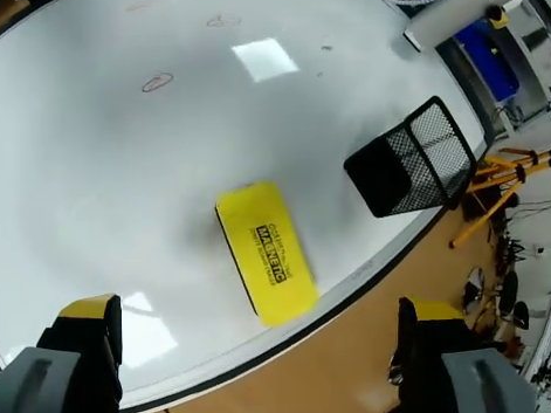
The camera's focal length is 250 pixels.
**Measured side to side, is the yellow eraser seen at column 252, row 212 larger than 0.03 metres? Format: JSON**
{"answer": true}

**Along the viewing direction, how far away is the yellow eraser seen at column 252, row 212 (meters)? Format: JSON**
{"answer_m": 0.183}

